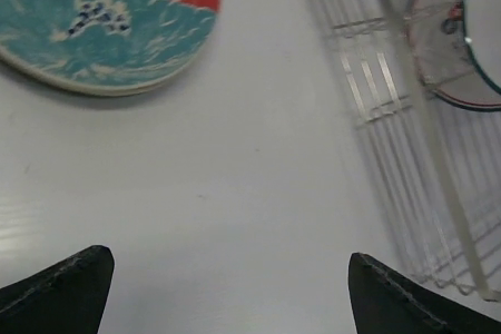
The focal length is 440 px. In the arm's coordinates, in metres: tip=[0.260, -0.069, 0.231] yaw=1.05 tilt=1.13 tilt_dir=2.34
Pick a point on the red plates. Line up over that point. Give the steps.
Red plates: pixel (78, 6)
Spot straight below the gripper: (95, 272)
Offset right in the image ≈ -0.032 m
Offset up in the image ≈ 0.195 m
Image right, in the arm's axes = (cos(yaw), sin(yaw)) = (cos(1.05), sin(1.05)) = (0.498, 0.867)
Image up, in the arm's axes = (-sin(yaw), cos(yaw)) = (-0.867, 0.498)
Move = offset right × image right + offset up × image up = -0.032 × (0.498, 0.867) + 0.195 × (-0.867, 0.498) = (-0.185, 0.069) m
Goal = tip + move = (0.260, -0.069) + (-0.185, 0.069) = (0.075, 0.000) m
Distance to move = √((-0.185)² + 0.069²) = 0.197 m
Lined up already (within 0.02 m)? 0.197 ≥ 0.02, so no
